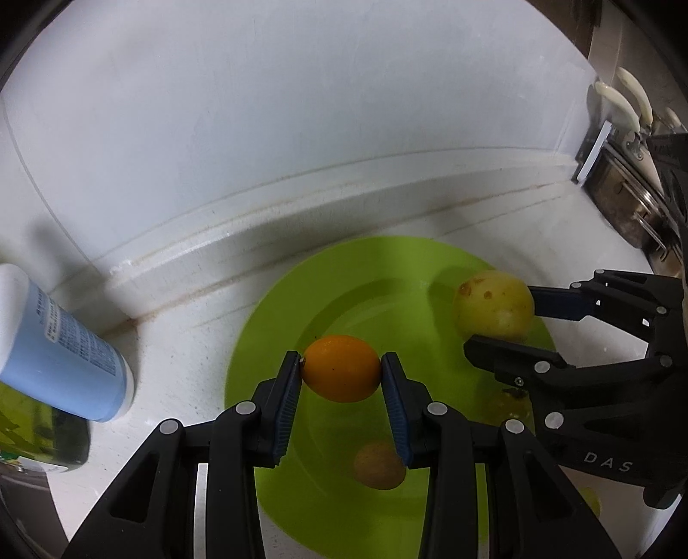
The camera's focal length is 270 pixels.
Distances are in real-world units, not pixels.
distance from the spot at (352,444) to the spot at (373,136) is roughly 20.0 centimetres
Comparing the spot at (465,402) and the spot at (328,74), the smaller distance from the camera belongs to the spot at (328,74).
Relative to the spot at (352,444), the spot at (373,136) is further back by 3.5 centimetres.
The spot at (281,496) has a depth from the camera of 10.3 centimetres.
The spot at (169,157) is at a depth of 11.1 centimetres.
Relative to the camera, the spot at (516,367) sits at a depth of 9.2 centimetres.
